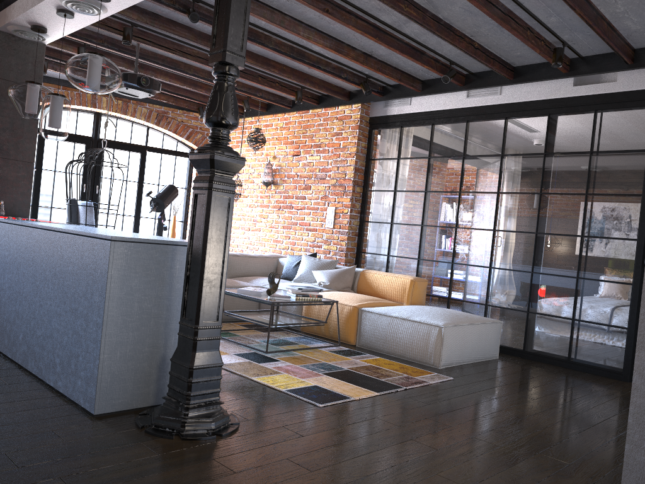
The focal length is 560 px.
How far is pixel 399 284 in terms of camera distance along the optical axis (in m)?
5.64

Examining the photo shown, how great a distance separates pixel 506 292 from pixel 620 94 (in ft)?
6.62

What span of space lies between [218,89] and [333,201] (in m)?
4.32

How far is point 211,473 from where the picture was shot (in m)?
2.11

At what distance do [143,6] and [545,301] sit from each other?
14.5ft

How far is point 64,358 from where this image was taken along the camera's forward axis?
9.29ft

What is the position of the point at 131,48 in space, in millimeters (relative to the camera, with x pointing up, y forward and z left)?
(2044, 5785, 1973)

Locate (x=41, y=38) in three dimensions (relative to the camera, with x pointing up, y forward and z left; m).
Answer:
(1.77, 4.78, 2.41)

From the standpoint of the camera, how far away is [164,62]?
6.06 meters

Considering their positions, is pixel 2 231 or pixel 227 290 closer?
pixel 2 231

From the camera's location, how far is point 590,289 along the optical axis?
4.91 m

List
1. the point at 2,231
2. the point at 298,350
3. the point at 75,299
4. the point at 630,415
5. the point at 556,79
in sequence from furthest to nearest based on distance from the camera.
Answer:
the point at 556,79, the point at 298,350, the point at 2,231, the point at 75,299, the point at 630,415

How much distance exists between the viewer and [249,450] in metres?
2.38

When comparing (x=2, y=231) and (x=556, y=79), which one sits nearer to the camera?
(x=2, y=231)

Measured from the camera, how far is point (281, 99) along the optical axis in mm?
7280

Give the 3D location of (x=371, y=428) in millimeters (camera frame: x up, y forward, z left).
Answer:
(-923, 2825, -250)

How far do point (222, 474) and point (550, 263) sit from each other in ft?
13.1

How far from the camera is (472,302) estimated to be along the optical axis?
18.6ft

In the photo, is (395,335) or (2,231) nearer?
(2,231)

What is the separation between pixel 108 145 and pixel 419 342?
5.84 metres

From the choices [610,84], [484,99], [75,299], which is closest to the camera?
[75,299]

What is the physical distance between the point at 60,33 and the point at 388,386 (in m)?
3.90

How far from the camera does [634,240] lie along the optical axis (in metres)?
4.69
